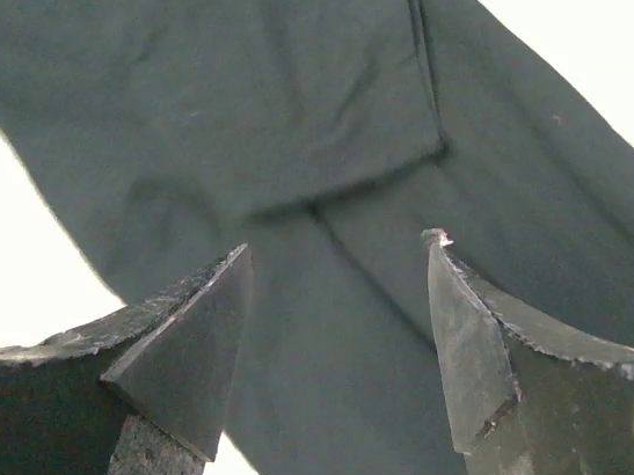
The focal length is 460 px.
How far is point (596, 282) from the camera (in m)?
0.228
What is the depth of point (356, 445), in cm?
25.5
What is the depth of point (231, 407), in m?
0.266
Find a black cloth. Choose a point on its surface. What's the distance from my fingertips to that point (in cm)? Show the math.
Where the fingertips would meet: at (338, 256), depth ≈ 14.9 cm
Black cloth: at (292, 92), depth ≈ 25.4 cm
Forward = object depth - fingertip depth = 25.4 - 14.9 = 10.5 cm
Right of the fingertips ≈ -2.9 cm
Down from the fingertips ≈ -7.9 cm
Straight-line distance = √(forward² + right² + down²) = √(10.5² + (-2.9)² + (-7.9)²) = 13.5 cm
